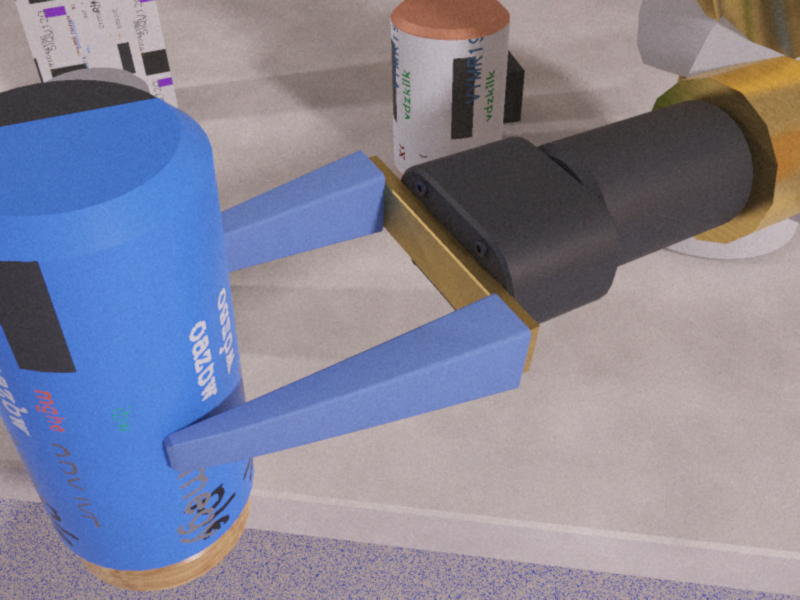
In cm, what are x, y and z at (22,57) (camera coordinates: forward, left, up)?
(72.4, 34.1, 21.9)

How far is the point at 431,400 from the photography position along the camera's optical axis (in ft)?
0.73

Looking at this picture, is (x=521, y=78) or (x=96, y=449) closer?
(x=96, y=449)

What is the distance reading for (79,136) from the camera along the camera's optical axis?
170mm

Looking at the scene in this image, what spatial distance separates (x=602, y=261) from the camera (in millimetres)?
250

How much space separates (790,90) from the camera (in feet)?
0.95

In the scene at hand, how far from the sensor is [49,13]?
1.828 ft

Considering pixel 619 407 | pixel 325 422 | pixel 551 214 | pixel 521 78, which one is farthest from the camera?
pixel 521 78

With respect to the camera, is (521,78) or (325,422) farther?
(521,78)

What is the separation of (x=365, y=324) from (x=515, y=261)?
0.689ft

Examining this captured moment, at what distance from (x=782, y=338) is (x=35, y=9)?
20.48 inches

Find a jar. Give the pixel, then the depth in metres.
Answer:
(117, 327), 0.168 metres

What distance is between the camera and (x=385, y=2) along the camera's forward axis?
815 millimetres

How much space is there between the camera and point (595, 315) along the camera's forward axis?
43.9 centimetres

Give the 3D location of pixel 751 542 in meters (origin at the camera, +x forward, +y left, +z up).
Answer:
(0.329, -0.144, -0.100)

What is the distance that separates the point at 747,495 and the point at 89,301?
29.5cm

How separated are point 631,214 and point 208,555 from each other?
0.17 m

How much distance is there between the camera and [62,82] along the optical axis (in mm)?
186
